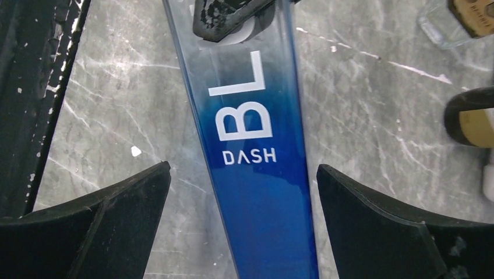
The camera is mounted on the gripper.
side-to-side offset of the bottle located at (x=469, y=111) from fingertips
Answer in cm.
26 cm right.
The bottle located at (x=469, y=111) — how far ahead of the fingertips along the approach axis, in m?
0.13 m.
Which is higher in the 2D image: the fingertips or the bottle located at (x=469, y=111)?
The bottle located at (x=469, y=111).
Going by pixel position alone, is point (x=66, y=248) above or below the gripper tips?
Below.
